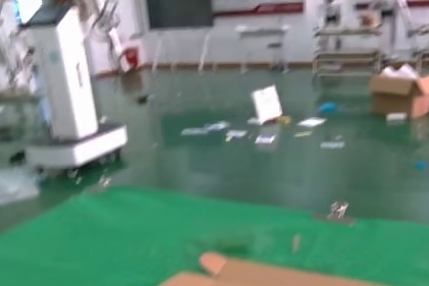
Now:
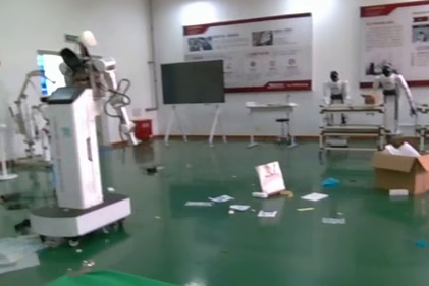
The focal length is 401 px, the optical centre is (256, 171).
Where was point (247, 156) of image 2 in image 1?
[238, 83]
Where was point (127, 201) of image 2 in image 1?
[123, 129]
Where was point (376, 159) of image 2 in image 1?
[374, 82]
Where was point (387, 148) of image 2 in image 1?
[385, 71]
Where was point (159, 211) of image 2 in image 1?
[154, 140]
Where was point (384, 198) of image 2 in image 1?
[381, 123]
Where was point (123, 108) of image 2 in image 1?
[112, 31]
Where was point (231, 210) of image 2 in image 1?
[228, 137]
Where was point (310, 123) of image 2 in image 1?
[303, 48]
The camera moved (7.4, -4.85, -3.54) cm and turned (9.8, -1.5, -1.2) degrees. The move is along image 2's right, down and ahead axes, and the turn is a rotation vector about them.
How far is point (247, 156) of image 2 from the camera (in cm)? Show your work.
Match in image 1: (238, 83)
Lens distortion: small
Corrected for the turn = (238, 83) rotated by (-9.8, 1.5, 1.2) degrees = (250, 153)
Parallax in x = 250 - 247 = 3 px, too small to triangulate
Depth by eye ≈ 665.3 cm
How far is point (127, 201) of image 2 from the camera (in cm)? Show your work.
Match in image 1: (123, 129)
Lens distortion: small
Corrected for the turn = (123, 129) rotated by (-9.8, 1.5, 1.2) degrees = (135, 195)
Parallax in x = 135 - 127 = 8 px, too small to triangulate
Depth by eye ≈ 337.0 cm
